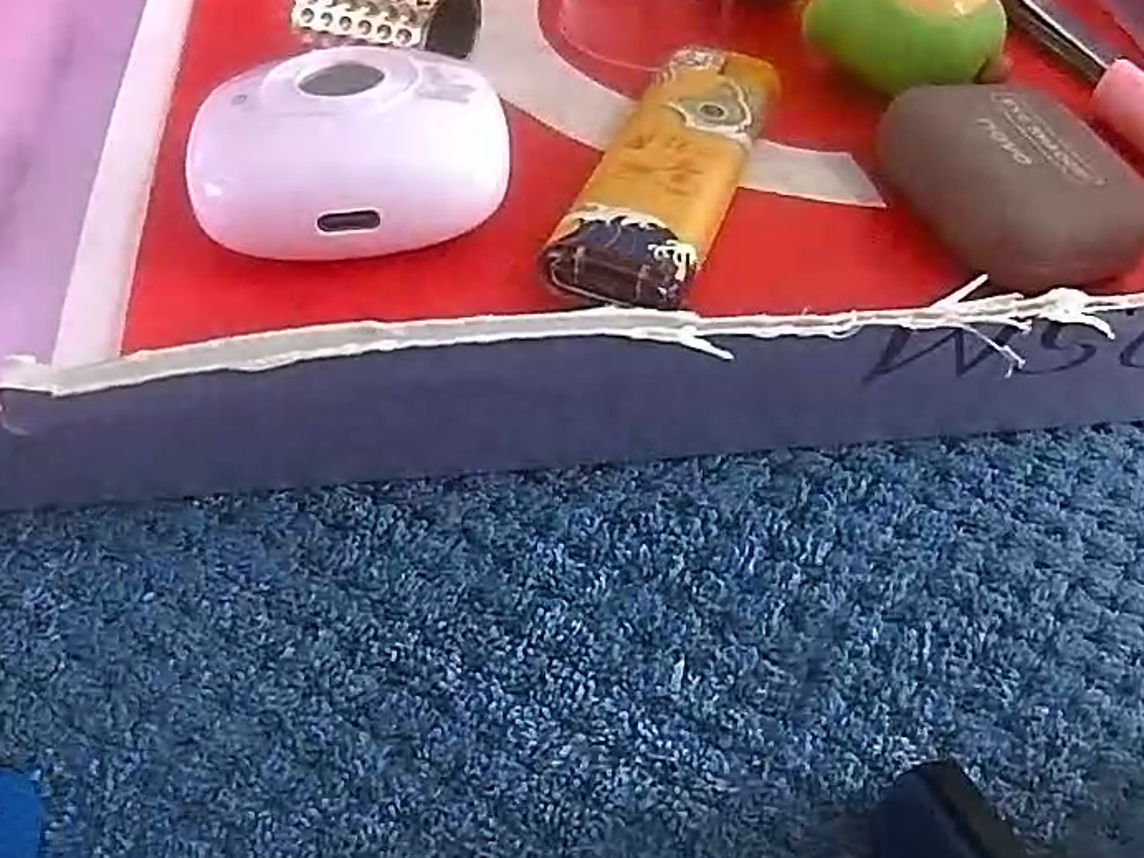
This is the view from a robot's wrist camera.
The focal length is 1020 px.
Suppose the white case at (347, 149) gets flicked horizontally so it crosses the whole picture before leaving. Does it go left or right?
Right
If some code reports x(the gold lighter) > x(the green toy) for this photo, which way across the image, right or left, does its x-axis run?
Left
